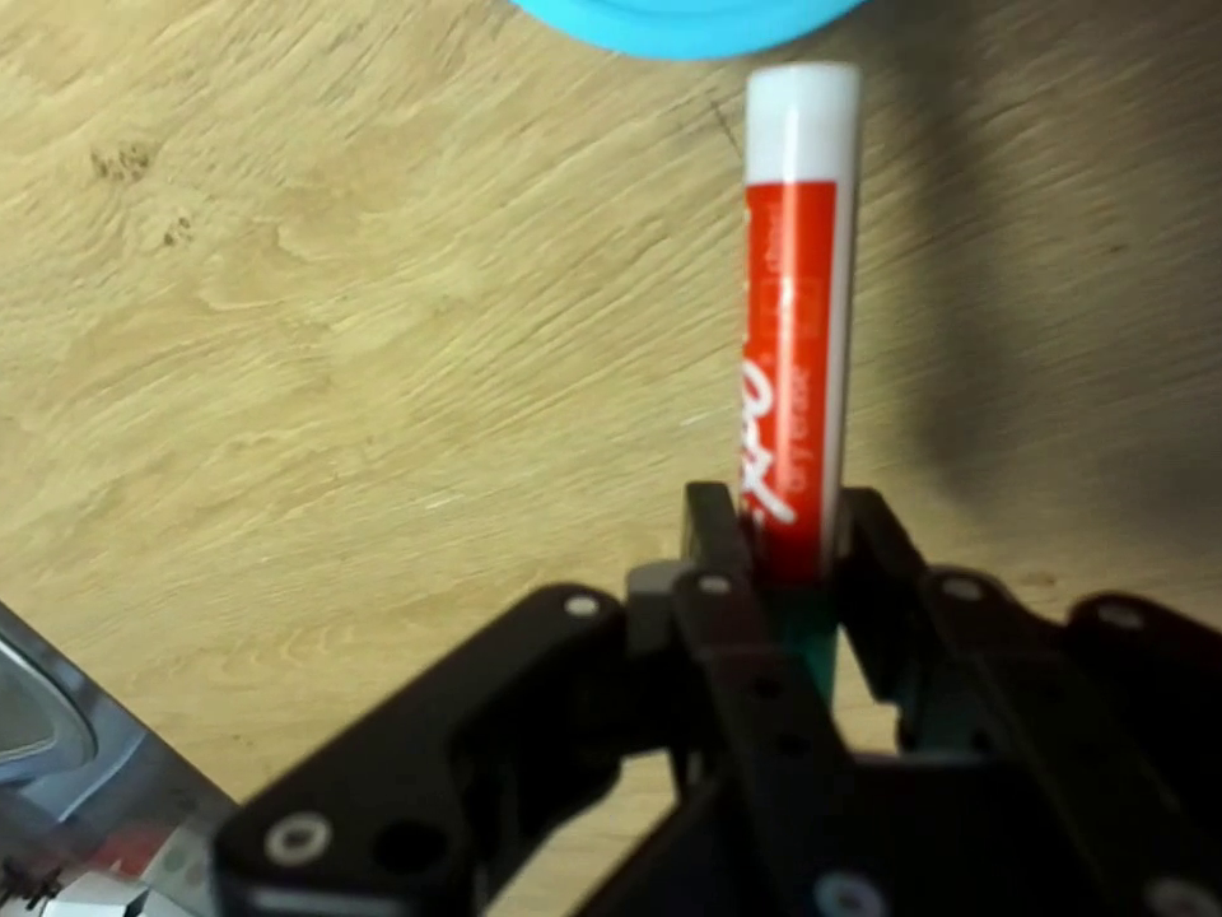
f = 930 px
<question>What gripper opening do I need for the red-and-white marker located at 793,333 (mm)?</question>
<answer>15 mm</answer>
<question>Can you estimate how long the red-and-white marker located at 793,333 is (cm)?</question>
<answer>7.9 cm</answer>
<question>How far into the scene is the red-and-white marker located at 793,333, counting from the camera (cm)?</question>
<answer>14.2 cm</answer>
